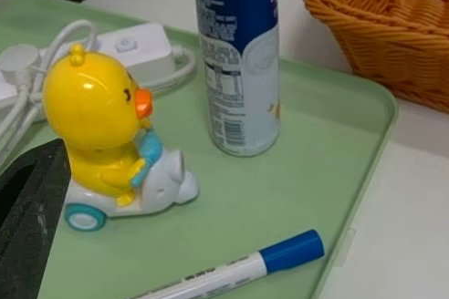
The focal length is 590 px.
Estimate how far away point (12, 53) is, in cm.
44.1
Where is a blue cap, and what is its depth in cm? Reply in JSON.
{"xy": [296, 251], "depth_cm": 35.4}
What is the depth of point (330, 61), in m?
0.487
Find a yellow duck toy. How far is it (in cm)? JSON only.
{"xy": [97, 105], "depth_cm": 31.3}
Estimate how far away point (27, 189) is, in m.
0.101
